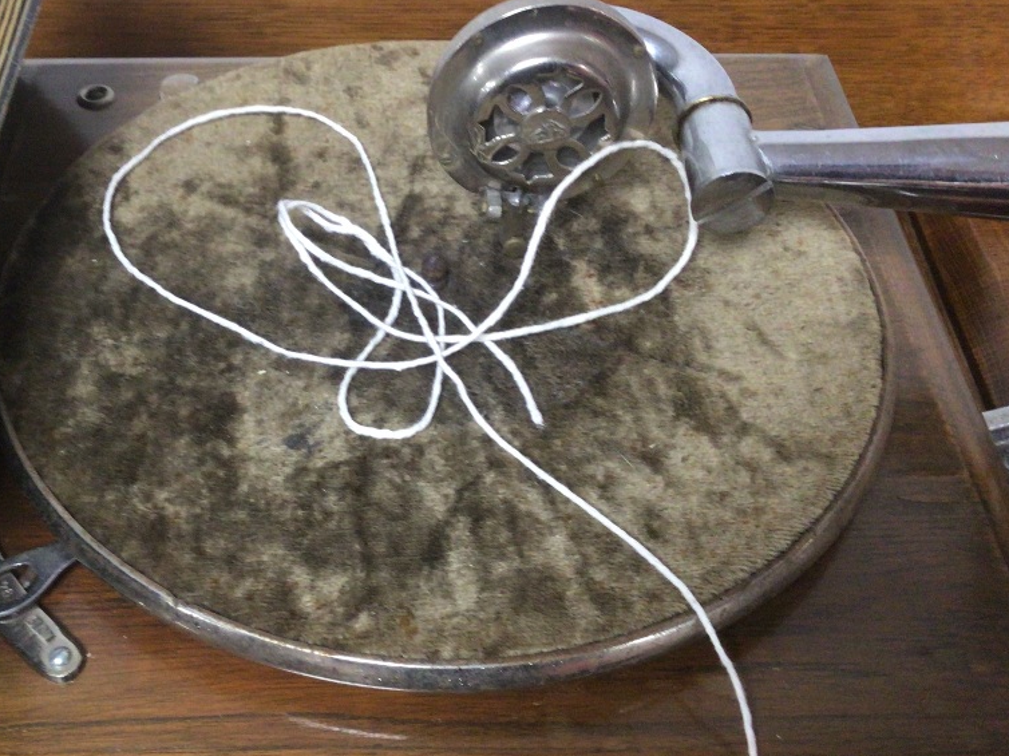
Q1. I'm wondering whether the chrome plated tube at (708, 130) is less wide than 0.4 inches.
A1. no

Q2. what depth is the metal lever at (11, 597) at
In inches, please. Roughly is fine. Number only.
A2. 18

